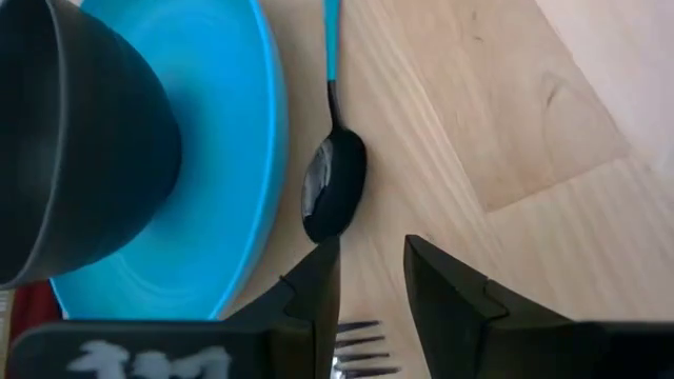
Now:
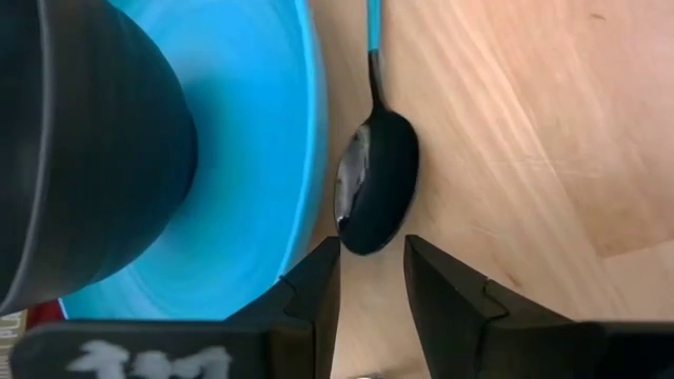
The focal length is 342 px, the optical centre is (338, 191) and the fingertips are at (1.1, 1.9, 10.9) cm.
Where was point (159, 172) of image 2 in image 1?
[150, 168]
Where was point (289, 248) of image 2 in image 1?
[251, 235]
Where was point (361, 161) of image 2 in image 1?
[322, 170]
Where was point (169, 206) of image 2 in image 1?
[156, 200]
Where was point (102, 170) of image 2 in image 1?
[105, 165]
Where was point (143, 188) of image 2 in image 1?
[136, 182]
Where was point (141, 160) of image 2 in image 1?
[136, 157]
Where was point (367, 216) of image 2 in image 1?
[326, 213]
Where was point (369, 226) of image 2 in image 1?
[327, 220]
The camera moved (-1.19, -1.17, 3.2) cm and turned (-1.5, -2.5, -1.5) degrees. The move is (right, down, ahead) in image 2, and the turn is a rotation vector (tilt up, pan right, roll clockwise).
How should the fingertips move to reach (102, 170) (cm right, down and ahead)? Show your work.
Match in image 1: (105, 165)
Lens distortion: small
Without the rotation = (105, 165) rotated by (1.5, 2.5, 1.5) degrees = (127, 151)
Disparity in x = 127 − 102 = 25 px
Pixels from centre = 127 − 338 = -211 px
Depth = (focal length × move right − pixels from centre × move ahead) / disparity = (342 × (-1.19) − (-211) × 3.2) / 25 = (-406.98 − (-675.2)) / 25 = 268.22 / 25 = 10.7 cm
Right of the camera = (x − centre x) × depth / focal length = (102 − 338) × 10.7 / 342 = -7.4 cm
Down from the camera = (y − centre y) × depth / focal length = (170 − 191) × 10.7 / 342 = -0.7 cm
From the fingertips = (right, down, depth) − fingertips = (-7.4, -0.7, 10.7) − (1.1, 1.9, 10.9) = (-8.5, -2.6, -0.2) cm
Would closing now pinch that exact spot? no
